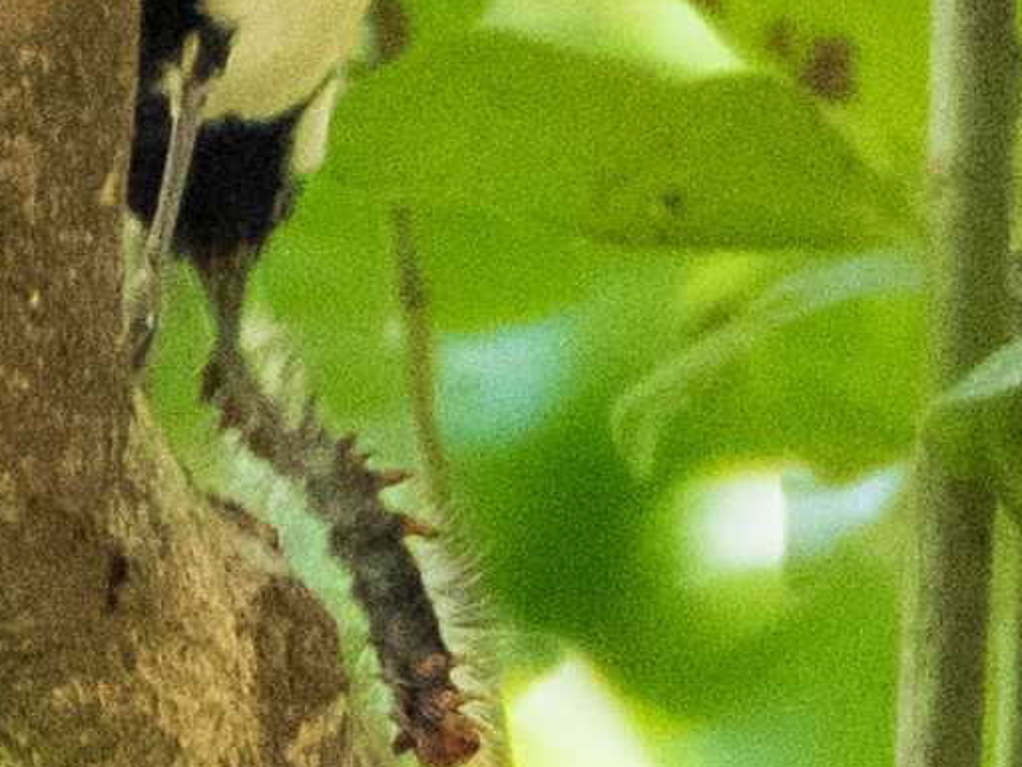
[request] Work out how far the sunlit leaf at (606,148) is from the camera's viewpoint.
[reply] 66.3 centimeters
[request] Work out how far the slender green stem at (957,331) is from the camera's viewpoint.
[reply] 64.9 centimeters
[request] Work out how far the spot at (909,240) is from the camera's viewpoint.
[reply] 67.0 centimeters
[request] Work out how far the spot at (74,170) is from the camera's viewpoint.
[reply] 51.2 centimeters
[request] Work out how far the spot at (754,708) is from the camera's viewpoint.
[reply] 79.9 centimeters
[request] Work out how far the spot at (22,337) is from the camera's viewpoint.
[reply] 51.0 centimeters
